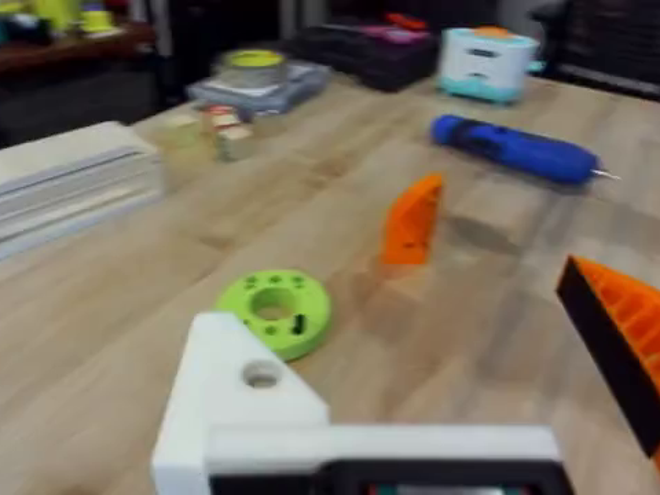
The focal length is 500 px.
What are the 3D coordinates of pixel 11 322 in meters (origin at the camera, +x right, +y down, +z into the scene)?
(-0.250, 0.059, 0.391)

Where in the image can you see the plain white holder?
(237,400)

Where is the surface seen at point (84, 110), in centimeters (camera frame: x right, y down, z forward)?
(-143.0, -79.7, 291.9)

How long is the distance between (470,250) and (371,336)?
0.152 meters

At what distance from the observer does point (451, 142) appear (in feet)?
2.129

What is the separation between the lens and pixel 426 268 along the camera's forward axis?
0.459m

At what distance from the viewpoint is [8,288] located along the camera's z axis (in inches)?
16.67

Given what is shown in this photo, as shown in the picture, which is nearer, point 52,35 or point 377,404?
point 377,404

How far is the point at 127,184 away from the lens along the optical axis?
1.737ft

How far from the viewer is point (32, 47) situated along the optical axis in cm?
132.4

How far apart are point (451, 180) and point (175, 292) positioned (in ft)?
1.125

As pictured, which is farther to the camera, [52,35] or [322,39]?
[52,35]

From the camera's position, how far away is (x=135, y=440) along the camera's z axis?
12.34 inches

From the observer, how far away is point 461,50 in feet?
2.482

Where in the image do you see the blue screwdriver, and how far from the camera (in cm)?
(517,149), 59.3 cm

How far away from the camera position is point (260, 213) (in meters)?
0.525

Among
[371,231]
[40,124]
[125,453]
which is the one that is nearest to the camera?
[125,453]

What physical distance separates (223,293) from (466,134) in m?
0.379

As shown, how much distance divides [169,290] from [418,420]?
230 millimetres
